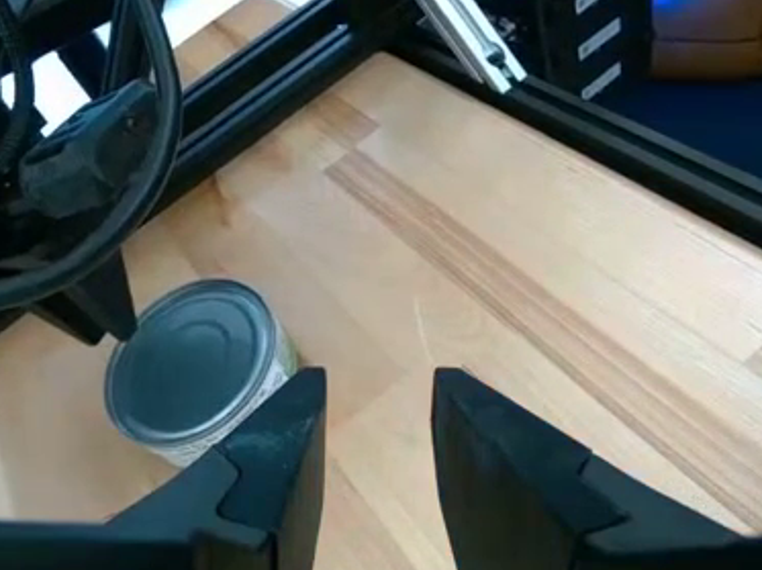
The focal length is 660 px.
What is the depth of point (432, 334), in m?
0.293
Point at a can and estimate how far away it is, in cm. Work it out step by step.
Location: (203, 362)
Edge pixels: (121, 432), (263, 303)
Size in the image = √((263 - 121)² + (432 - 303)²) = 192 px
Actual size ≈ 8.3 cm
Depth = focal length · actual size / size in the image = 660 · 8.3 / 192 = 28.5 cm
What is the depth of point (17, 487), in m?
0.325
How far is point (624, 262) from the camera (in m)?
0.279
